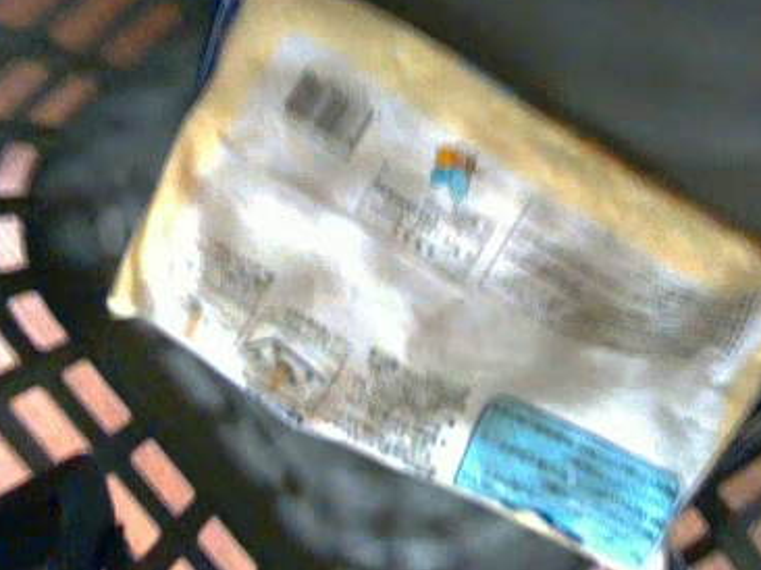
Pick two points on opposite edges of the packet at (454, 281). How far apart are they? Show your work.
Physical size ≈ 12.1 cm
Opposite edges: (362, 452), (544, 115)
Size in the image = sqrt((544 - 362)^2 + (452 - 115)^2) = 383 px
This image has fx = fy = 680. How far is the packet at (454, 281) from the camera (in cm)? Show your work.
Depth = focal length * physical size / size in the image = 680 * 12.1 / 383 = 21.5 cm
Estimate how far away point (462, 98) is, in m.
0.213
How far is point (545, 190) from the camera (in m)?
0.217
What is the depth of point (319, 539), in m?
0.246
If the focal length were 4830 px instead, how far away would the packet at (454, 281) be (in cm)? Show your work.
Depth = focal length * physical size / size in the image = 4830 * 12.1 / 383 = 152.6 cm
